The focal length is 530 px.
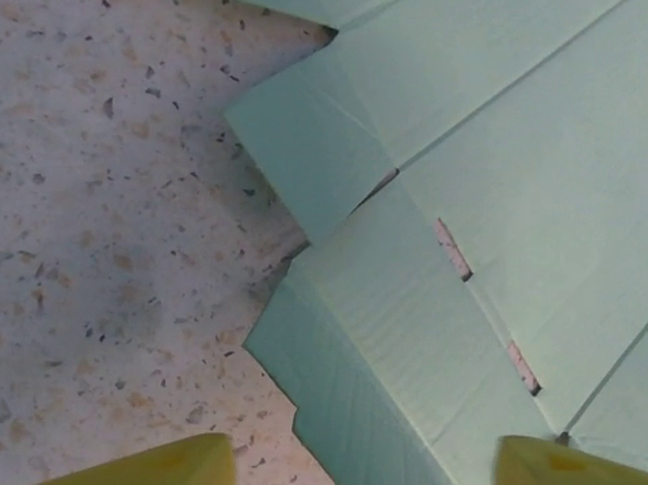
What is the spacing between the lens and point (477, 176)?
6.26 inches

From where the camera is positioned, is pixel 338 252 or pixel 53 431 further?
pixel 338 252

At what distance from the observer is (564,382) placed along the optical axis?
0.548ft

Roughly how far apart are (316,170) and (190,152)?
3.2 centimetres

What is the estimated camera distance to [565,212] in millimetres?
173

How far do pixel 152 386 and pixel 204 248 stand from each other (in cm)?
3.3

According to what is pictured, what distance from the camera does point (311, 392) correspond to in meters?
0.133

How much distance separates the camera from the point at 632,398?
0.588 ft

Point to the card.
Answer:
(533, 214)

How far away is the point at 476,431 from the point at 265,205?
9.1 centimetres

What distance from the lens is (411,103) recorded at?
0.152m

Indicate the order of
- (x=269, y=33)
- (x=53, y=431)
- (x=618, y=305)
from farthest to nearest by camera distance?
(x=618, y=305), (x=269, y=33), (x=53, y=431)

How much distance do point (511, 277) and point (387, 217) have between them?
0.156 ft

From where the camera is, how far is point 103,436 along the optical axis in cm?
11.4

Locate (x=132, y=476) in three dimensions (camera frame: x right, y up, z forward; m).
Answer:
(-0.027, -0.033, 0.074)

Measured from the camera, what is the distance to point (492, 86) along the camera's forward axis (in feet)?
0.538

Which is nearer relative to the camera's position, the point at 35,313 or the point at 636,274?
the point at 35,313

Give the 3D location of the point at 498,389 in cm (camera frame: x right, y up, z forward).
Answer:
(5.3, -4.5, 15.6)
